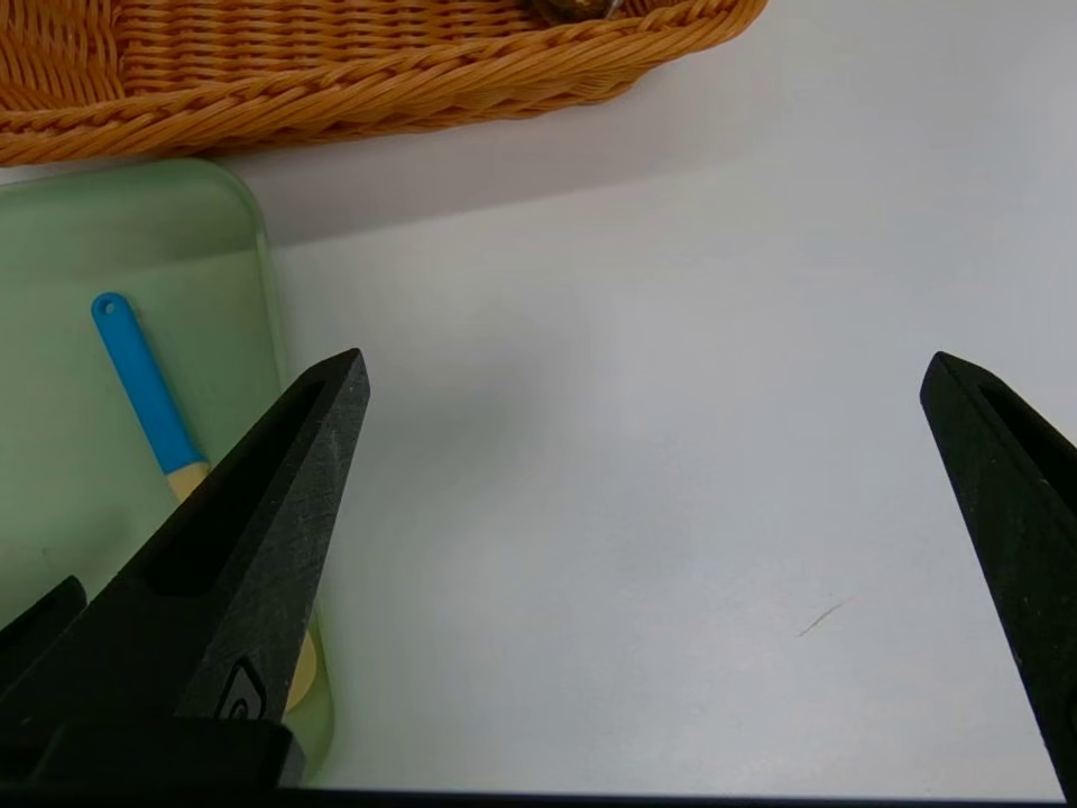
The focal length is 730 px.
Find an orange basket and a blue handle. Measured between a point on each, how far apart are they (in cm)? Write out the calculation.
Orange basket: at (33, 80), depth ≈ 27.1 cm
Blue handle: at (118, 327), depth ≈ 29.0 cm
Difference in the image plane ≈ 9.3 cm
Depth difference = 29.0 - 27.1 = 1.9 cm
Total distance = √(difference in the image plane² + depth difference²) = √(9.3² + 1.9²) = 9.5 cm
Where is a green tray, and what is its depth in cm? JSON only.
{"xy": [14, 495], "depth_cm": 29.6}
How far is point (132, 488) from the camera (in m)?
0.30
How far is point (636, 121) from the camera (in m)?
0.34
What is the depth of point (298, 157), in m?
0.33
